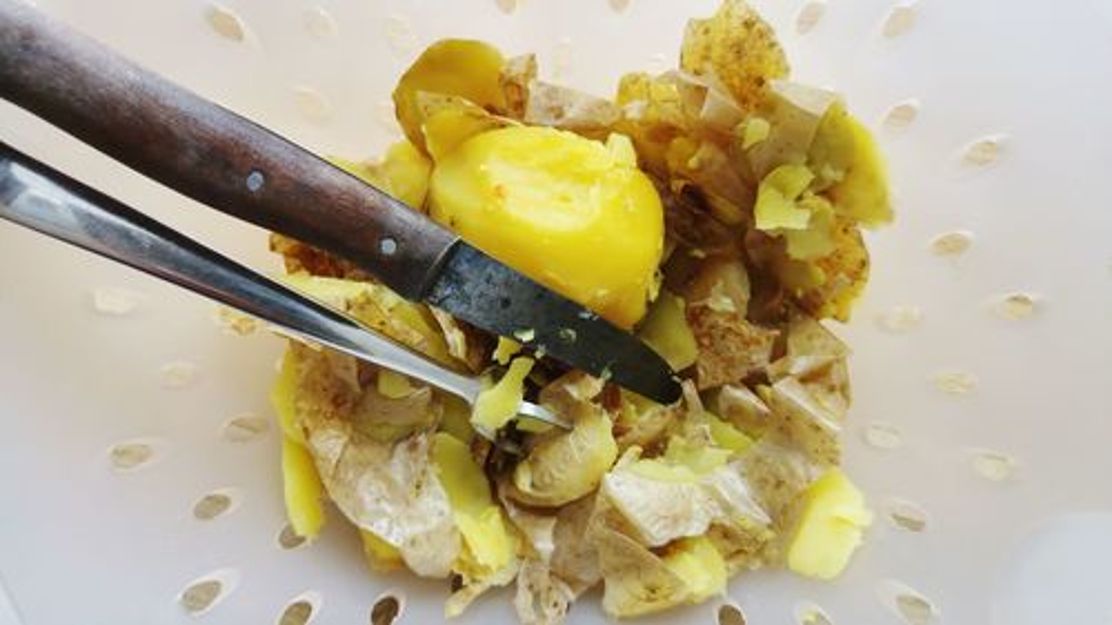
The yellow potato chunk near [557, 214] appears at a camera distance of 32.1 cm.
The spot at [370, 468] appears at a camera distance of 32.9 cm.
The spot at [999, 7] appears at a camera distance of 35.5 cm.
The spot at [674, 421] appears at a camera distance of 35.2 cm.
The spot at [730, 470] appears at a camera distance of 34.1 cm.
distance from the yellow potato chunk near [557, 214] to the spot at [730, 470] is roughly 7.9 cm
